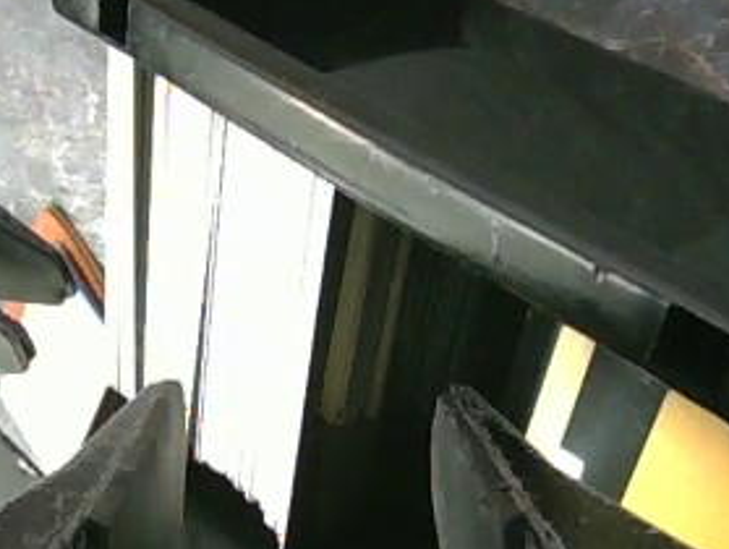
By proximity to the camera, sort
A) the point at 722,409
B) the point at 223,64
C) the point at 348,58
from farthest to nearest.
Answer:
the point at 348,58 → the point at 223,64 → the point at 722,409

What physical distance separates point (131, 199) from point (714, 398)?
0.125 meters

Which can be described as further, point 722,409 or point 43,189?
point 43,189

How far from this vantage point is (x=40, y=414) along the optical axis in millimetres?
393

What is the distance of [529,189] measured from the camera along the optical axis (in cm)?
10.5

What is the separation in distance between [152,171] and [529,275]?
0.320 feet

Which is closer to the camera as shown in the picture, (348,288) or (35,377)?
(348,288)

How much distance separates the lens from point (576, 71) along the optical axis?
0.541ft

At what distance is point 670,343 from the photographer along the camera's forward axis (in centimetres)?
9.3

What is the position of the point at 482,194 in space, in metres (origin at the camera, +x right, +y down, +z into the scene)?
(0.012, -0.008, 0.104)

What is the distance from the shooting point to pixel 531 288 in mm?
102

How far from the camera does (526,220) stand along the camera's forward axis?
0.100 metres

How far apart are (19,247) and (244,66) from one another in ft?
0.370

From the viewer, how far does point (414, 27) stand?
168 millimetres

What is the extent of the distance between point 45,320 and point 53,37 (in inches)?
4.23

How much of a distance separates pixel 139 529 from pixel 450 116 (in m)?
0.067

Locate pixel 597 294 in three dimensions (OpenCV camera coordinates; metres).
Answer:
(0.022, 0.002, 0.096)

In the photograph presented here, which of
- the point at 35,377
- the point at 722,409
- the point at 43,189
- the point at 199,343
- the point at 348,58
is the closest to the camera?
the point at 722,409

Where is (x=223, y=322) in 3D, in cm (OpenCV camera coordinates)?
(-2.5, 0.9, 18.1)

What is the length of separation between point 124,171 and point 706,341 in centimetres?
12.5

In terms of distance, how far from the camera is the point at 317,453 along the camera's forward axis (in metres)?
0.185

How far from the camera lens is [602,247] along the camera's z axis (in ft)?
0.316

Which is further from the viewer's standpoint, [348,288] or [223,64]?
[348,288]
